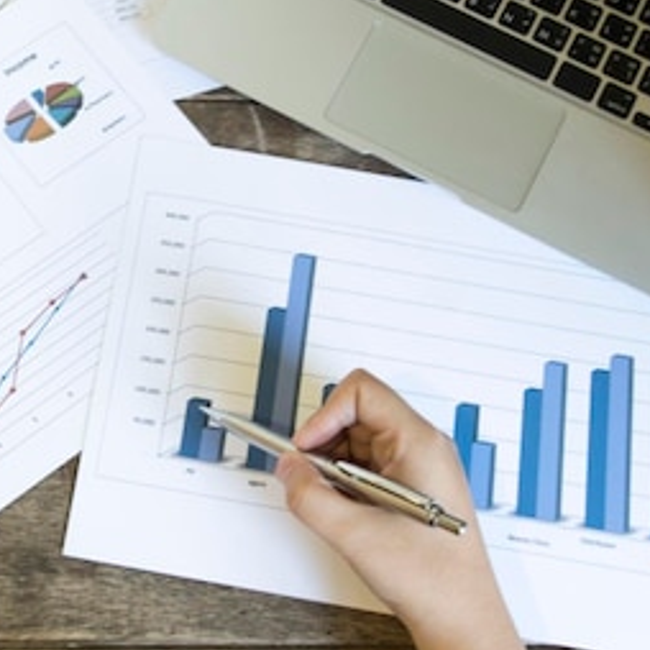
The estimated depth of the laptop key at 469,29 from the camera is 0.913 m.
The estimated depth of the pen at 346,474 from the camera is 0.811 m.
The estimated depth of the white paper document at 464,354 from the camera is 0.881 m.
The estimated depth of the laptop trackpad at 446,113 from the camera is 0.905 m.
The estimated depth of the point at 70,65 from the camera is 0.926 m.
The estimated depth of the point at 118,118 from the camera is 0.920 m.
